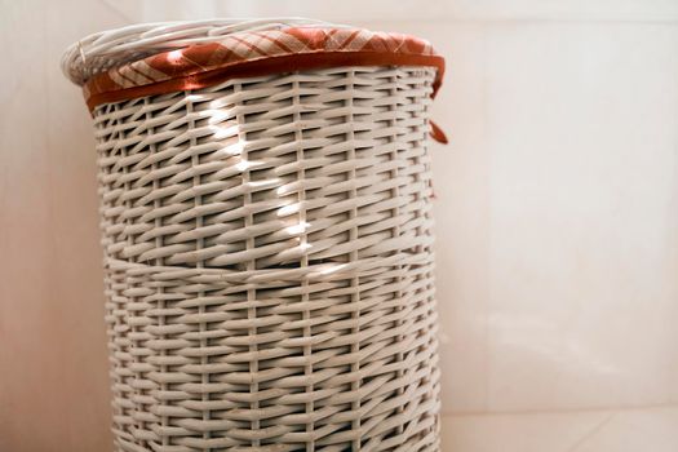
how long is the red fabric trim
(Unit: cm) No need to be exact. Leave out the unit.
37
Quick question, how long is the wicker basket lid? (Unit: cm) No need to be exact. Leave out the unit.
39
